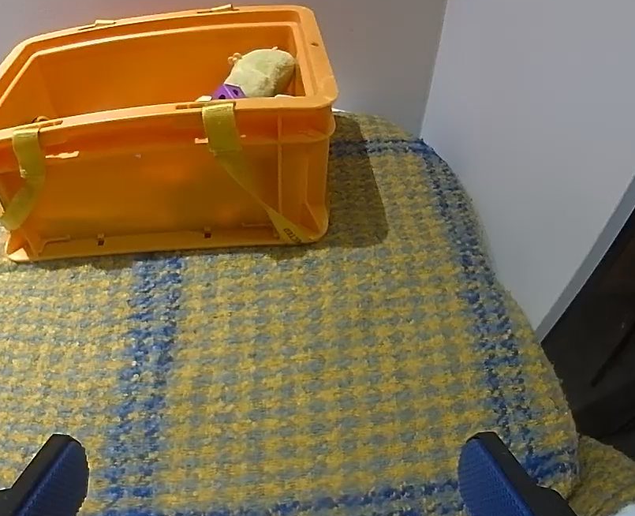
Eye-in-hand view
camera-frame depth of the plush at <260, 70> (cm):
40.8
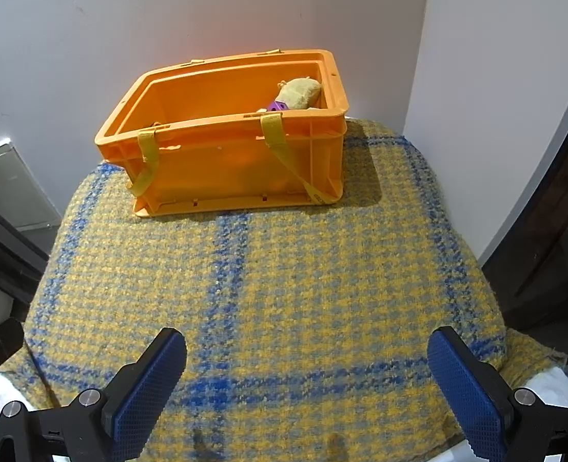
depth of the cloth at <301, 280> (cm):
34.1
